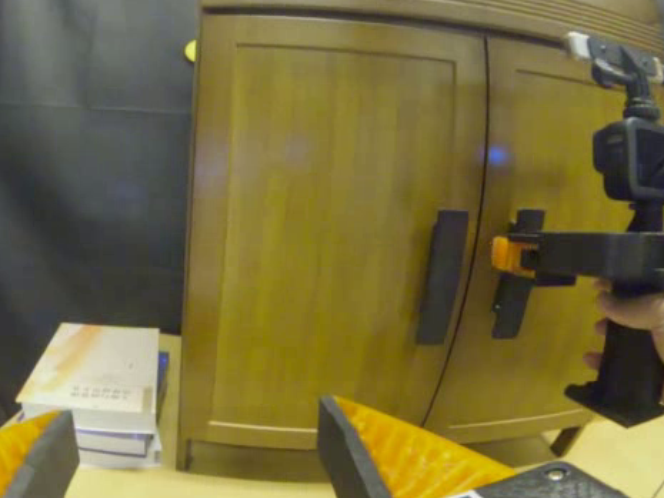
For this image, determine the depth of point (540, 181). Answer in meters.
About 0.418 m
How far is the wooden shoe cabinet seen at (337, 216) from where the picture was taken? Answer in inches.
About 16.2 in
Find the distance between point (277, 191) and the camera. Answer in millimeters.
About 397 mm
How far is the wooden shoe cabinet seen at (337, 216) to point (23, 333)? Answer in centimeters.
About 82.4 cm
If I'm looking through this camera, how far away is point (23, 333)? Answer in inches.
About 32.4 in
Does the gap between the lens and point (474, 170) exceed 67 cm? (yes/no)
No
